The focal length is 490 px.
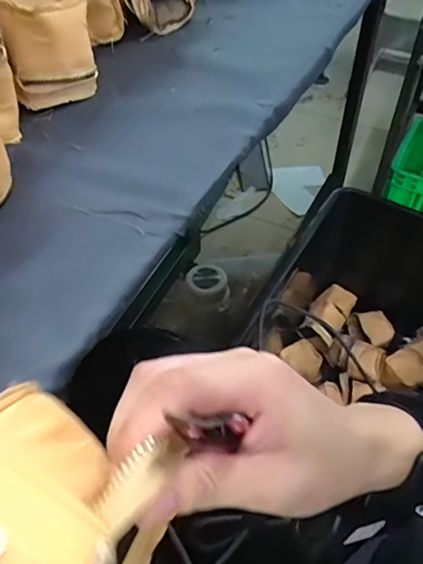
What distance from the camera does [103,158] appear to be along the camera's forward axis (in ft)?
1.26

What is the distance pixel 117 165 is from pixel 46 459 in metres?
0.25

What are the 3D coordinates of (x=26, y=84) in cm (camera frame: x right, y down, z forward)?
(-16.5, -17.6, 43.5)

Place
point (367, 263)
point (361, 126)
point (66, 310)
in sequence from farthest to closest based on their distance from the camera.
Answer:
1. point (361, 126)
2. point (367, 263)
3. point (66, 310)

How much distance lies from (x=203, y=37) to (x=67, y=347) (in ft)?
1.26

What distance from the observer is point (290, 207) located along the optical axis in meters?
1.60

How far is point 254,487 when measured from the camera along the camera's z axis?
0.620 ft

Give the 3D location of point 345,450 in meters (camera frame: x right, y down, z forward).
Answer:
(0.056, 0.070, 0.207)

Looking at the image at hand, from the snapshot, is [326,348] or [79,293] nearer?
[79,293]

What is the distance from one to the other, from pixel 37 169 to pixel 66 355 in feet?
0.57

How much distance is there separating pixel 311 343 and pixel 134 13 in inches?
30.82

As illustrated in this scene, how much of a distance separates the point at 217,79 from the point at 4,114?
192mm

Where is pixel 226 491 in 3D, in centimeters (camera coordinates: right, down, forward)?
(0.6, 7.8, 18.6)

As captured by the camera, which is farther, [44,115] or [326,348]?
[326,348]

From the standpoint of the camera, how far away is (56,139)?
412 millimetres

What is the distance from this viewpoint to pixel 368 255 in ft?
4.00

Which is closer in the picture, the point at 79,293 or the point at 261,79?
the point at 79,293

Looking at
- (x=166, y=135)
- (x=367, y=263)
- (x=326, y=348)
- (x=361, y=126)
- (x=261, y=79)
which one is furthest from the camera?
(x=361, y=126)

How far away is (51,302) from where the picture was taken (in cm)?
29.1

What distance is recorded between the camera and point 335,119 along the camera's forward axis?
5.724 ft

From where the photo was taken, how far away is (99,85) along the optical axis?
466 millimetres

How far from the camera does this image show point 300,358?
1.07 m

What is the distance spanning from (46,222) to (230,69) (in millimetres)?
246
